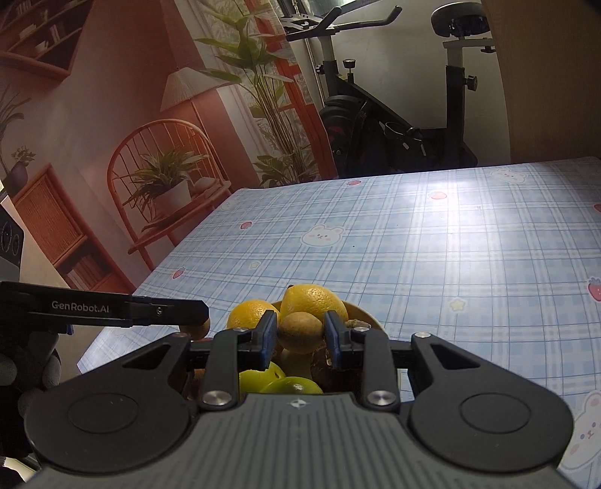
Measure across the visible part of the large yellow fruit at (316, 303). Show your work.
True span ≈ 5.6 cm
Edge pixels: (282, 300), (344, 306)
Span in the image = √((344 - 282)² + (306 - 300)²) = 62 px
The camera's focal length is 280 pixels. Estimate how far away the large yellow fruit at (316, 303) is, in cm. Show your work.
Distance from the camera = focal length · true span / span in the image = 280 · 5.6 / 62 = 25.3 cm
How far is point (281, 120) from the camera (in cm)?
110.4
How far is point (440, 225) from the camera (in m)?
0.335
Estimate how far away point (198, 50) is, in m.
0.815
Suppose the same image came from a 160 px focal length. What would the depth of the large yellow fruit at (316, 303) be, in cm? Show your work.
Distance from the camera = focal length · true span / span in the image = 160 · 5.6 / 62 = 14.5 cm
